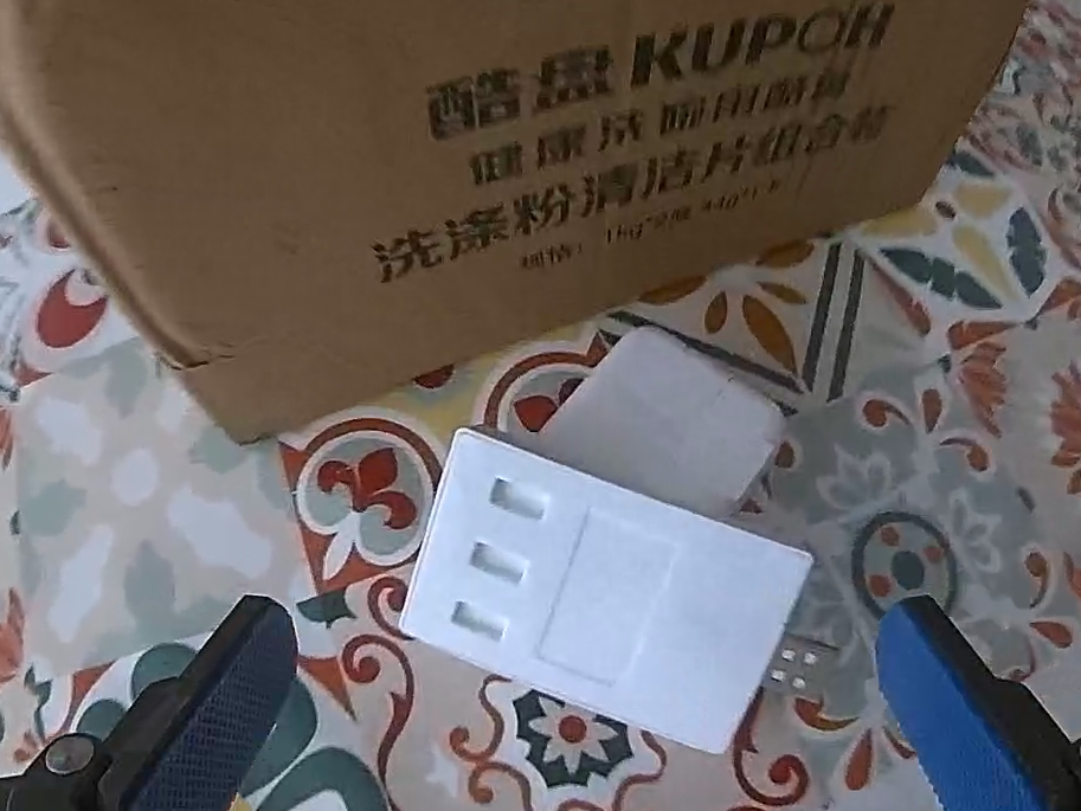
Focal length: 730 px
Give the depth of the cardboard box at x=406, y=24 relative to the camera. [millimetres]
Approximately 97 mm
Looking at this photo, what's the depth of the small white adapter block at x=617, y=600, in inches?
Approximately 5.6 in
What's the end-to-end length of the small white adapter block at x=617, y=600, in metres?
Approximately 0.075 m
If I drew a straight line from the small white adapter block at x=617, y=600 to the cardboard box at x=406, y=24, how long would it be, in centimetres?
Approximately 11.1 cm
